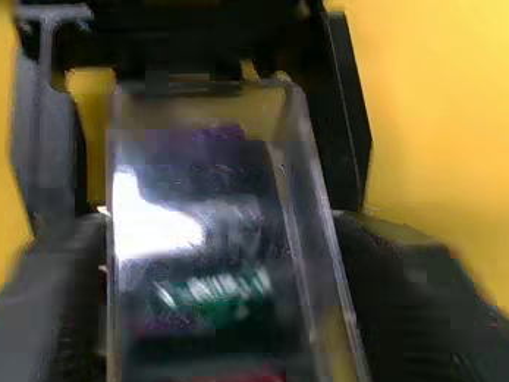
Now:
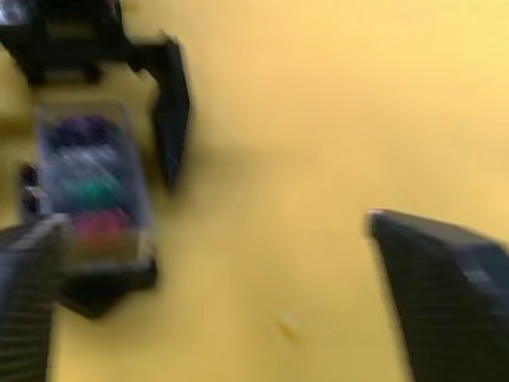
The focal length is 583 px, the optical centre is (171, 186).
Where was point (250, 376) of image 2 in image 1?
out of view
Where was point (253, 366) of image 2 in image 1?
out of view
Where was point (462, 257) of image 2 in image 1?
on the gripper
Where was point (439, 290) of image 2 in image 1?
on the gripper
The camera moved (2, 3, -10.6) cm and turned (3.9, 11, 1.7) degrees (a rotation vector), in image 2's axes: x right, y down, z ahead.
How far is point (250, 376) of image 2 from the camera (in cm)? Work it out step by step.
Match in image 1: out of view, so can't triangulate
Estimated depth: about 20.2 cm
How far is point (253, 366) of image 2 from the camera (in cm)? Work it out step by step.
Match in image 1: out of view, so can't triangulate
Estimated depth: about 20.4 cm
